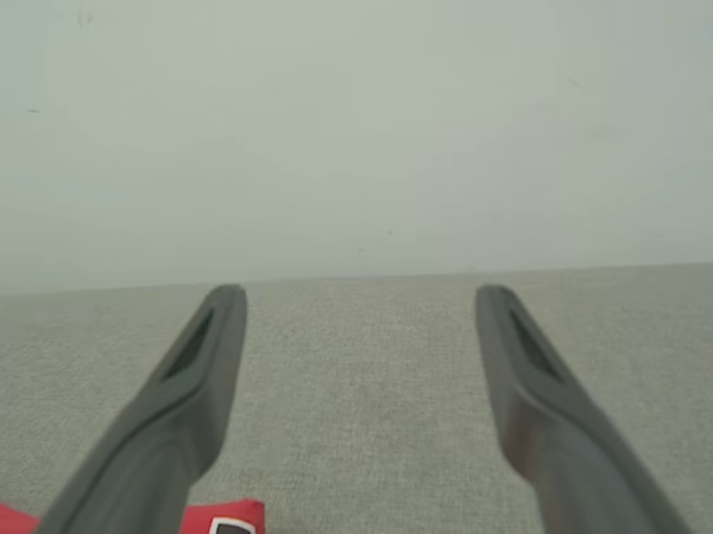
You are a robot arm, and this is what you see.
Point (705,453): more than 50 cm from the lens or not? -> nope
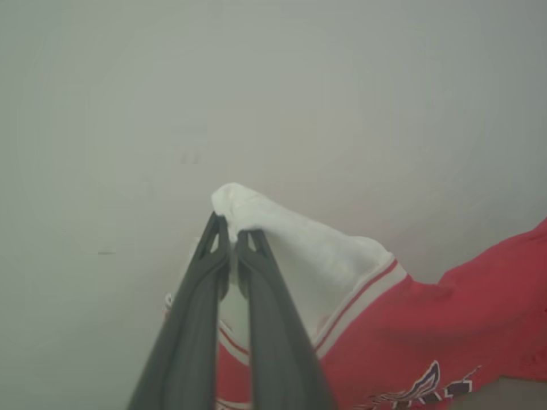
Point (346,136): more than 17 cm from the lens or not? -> yep
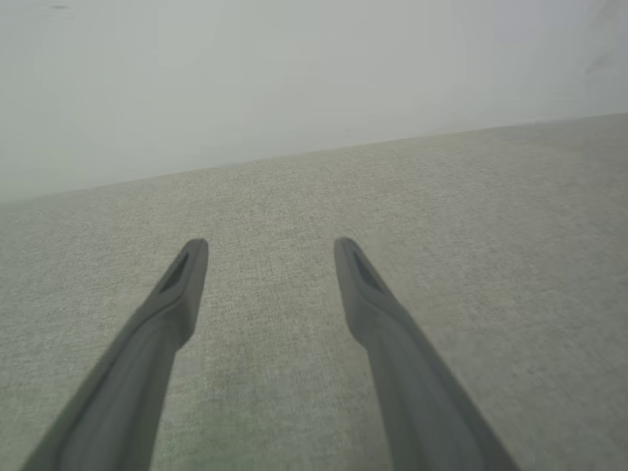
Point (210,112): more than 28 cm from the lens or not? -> yep
